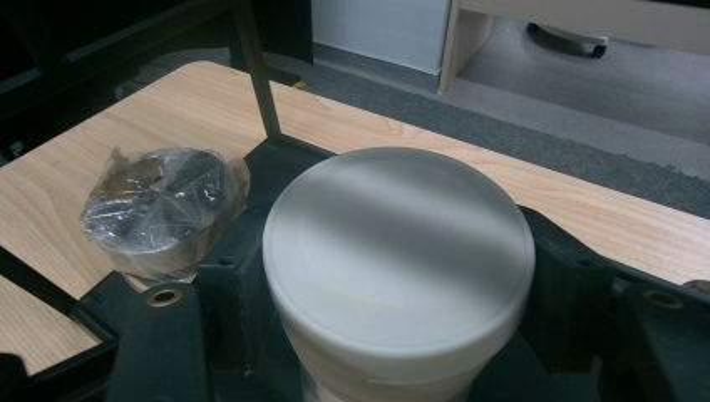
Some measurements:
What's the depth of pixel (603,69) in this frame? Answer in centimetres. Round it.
The camera is 171 cm from pixel (603,69).

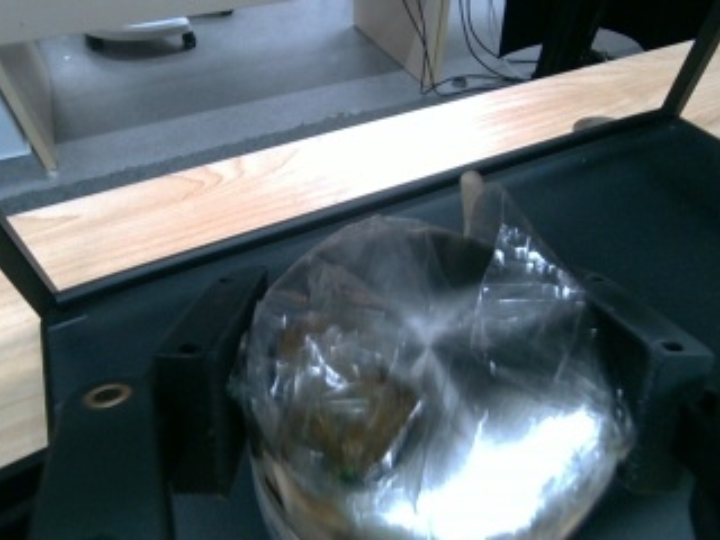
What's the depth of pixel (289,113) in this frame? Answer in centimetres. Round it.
The camera is 162 cm from pixel (289,113).

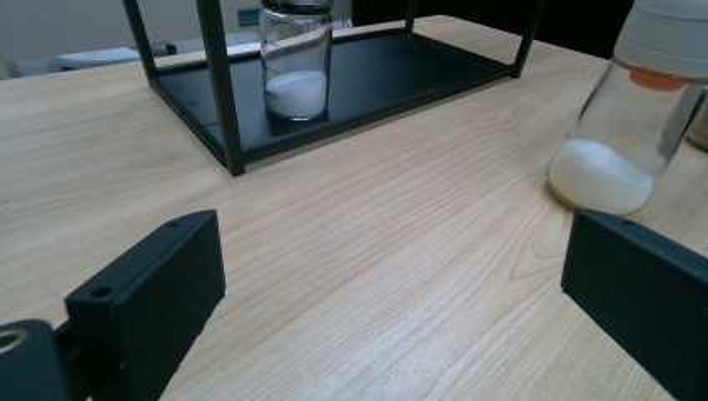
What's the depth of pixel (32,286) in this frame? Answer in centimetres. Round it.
The camera is 20 cm from pixel (32,286).

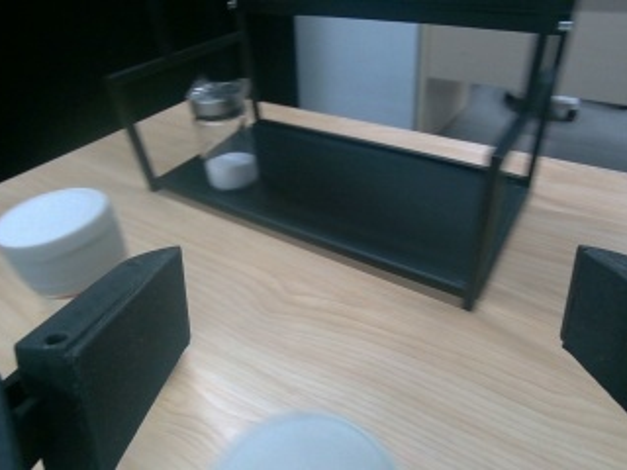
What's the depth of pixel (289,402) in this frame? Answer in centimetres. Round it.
The camera is 29 cm from pixel (289,402).

